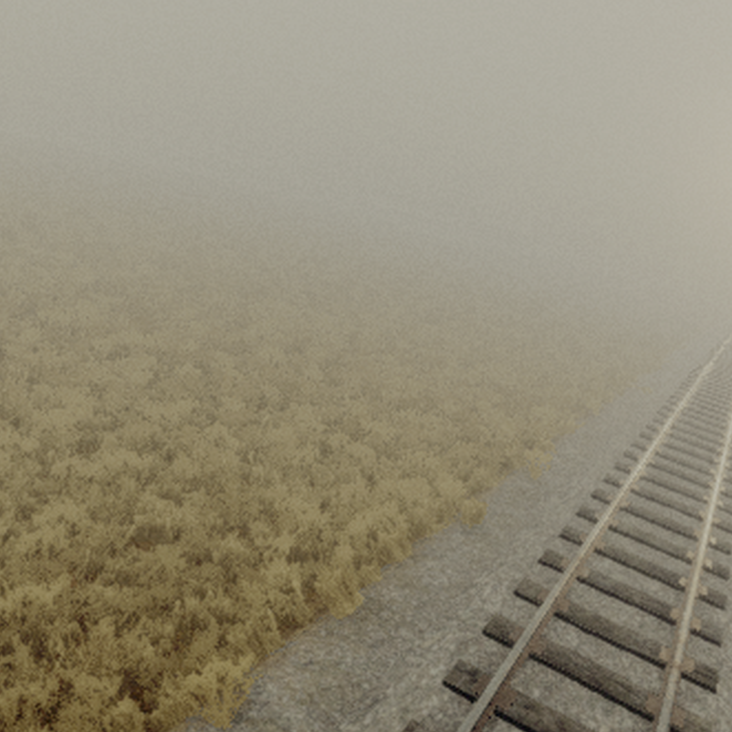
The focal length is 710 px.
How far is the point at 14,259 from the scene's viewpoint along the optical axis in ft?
68.1

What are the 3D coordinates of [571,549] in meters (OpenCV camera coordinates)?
(3.13, 2.71, 10.58)

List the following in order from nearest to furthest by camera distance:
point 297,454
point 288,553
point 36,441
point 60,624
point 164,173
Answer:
point 60,624 → point 288,553 → point 36,441 → point 297,454 → point 164,173

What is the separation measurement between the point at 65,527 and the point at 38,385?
4679mm

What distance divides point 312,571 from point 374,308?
18.2m

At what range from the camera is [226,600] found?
326 inches

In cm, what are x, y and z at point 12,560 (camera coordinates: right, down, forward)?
(-376, 205, 849)

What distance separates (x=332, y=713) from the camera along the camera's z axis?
6.82 meters

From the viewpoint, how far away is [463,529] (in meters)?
10.9

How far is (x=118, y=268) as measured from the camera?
2329 cm

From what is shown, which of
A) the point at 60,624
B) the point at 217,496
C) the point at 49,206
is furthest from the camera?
the point at 49,206

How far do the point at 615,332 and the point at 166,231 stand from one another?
912 inches

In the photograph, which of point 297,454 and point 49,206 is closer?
point 297,454

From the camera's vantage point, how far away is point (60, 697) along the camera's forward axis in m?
6.76

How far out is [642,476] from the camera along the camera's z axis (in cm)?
1427

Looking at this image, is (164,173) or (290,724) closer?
(290,724)

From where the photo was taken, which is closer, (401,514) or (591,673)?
(591,673)

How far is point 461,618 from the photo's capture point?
27.6 feet

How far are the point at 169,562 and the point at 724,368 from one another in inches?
1187
